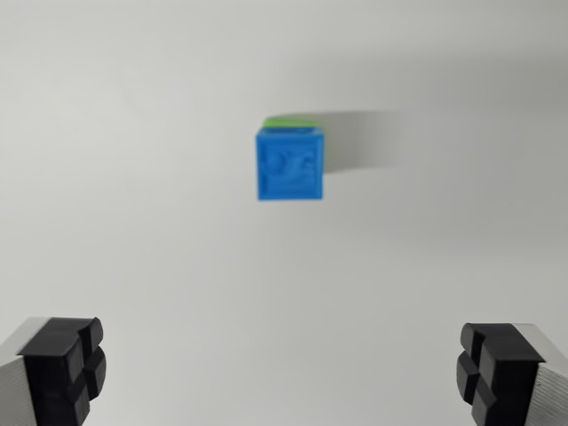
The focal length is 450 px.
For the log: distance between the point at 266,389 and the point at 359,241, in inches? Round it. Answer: 8
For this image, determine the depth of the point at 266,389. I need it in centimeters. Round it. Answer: 54
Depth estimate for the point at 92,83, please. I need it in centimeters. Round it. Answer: 44
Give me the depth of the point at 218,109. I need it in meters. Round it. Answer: 0.45
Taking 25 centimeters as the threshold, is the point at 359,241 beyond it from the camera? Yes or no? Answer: yes
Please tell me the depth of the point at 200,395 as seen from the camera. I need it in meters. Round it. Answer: 0.54
